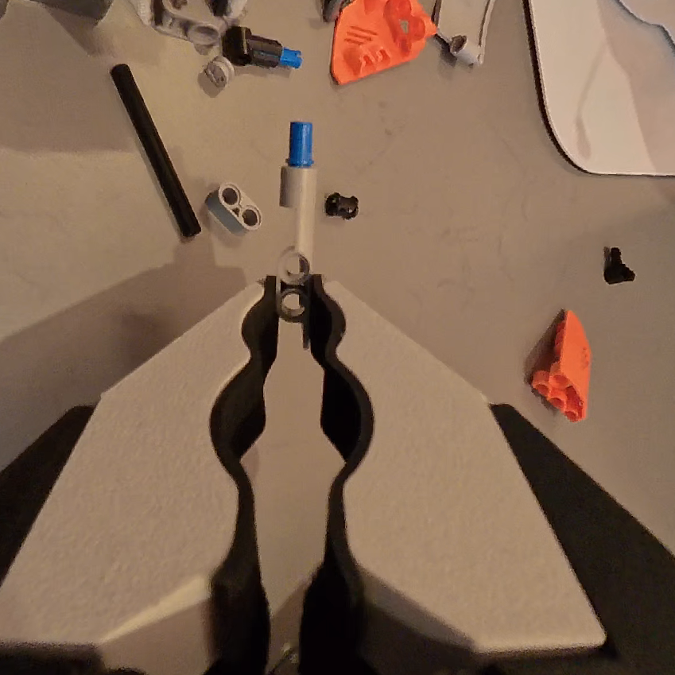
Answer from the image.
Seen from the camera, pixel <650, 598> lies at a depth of 7 cm.
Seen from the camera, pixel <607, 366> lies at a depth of 28 cm.
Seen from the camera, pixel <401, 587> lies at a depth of 7 cm.
